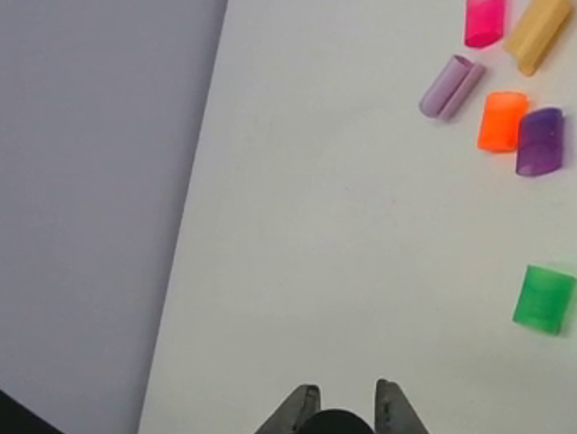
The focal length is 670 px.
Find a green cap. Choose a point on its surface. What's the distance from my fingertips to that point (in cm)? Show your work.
Where the fingertips would meet: at (348, 399), depth ≈ 14.9 cm
Green cap: at (547, 291), depth ≈ 32.7 cm
Forward = object depth - fingertip depth = 32.7 - 14.9 = 17.8 cm
Right of the fingertips ≈ 9.1 cm
Down from the fingertips ≈ -3.0 cm
Distance = √(forward² + right² + down²) = √(17.8² + 9.1² + (-3.0)²) = 20.2 cm
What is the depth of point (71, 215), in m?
0.729
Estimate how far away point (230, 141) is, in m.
0.707
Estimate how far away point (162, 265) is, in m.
0.796
